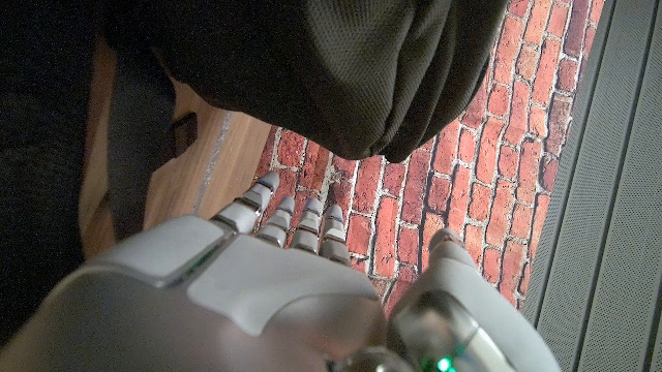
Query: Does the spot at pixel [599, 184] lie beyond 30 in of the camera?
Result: Yes
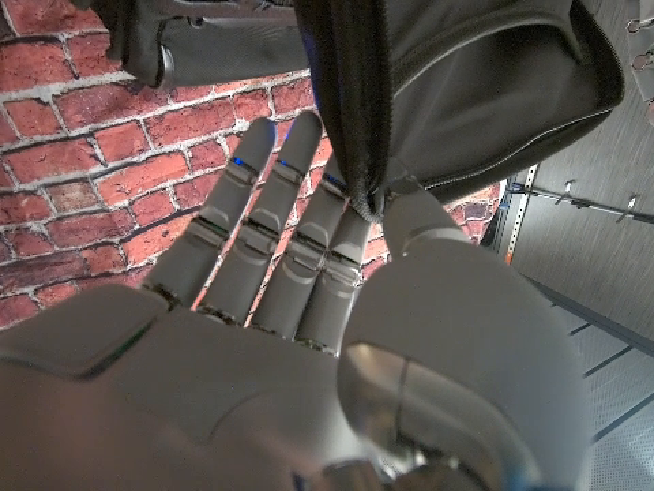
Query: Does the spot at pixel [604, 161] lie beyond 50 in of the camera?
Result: Yes
